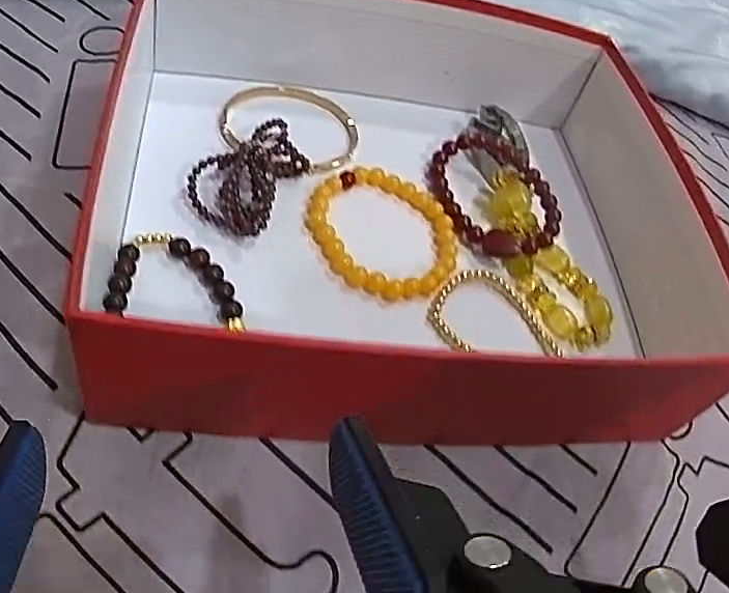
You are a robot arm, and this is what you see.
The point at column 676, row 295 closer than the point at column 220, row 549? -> no
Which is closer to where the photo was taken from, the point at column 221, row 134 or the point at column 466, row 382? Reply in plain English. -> The point at column 466, row 382, by the look of it.
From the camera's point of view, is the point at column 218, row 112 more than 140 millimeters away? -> yes
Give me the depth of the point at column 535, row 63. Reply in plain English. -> About 303 millimeters from the camera.
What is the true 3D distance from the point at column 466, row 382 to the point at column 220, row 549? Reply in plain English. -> roughly 86 millimeters
